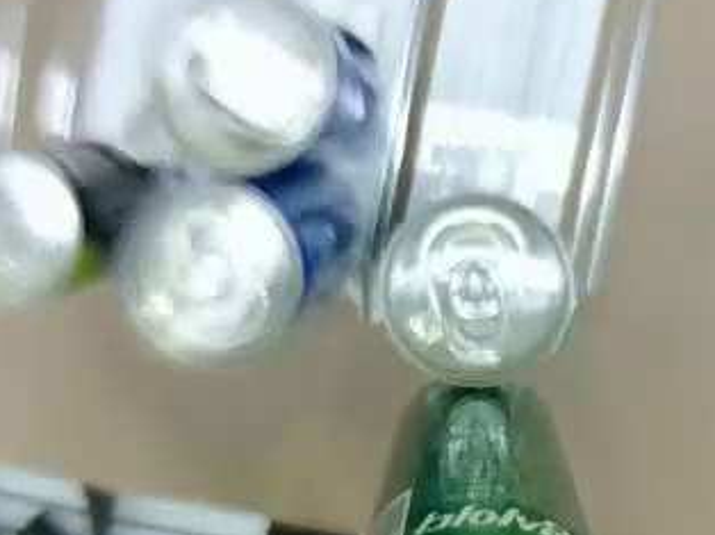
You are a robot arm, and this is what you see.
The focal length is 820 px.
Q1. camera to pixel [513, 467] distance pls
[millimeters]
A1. 156 mm.

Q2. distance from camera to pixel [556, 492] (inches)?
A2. 5.9 in.

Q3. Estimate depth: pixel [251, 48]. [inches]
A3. 8.6 in.

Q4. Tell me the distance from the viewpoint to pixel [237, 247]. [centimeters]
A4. 22.5 cm.

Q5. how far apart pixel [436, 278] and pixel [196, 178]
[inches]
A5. 2.8 in.

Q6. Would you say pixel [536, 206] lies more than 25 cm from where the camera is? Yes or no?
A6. Yes.

